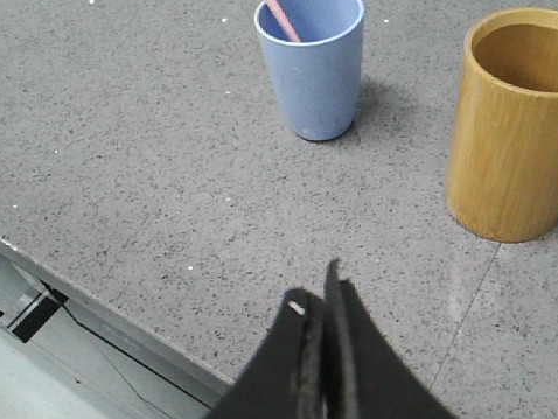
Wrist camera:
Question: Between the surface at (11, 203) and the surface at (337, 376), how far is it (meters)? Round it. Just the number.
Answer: 0.45

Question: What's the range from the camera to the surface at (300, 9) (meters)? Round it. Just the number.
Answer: 0.44

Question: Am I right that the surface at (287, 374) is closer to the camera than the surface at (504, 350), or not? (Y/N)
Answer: Y

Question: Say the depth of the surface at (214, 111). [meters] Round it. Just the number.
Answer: 0.51

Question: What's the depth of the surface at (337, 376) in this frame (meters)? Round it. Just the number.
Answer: 0.09

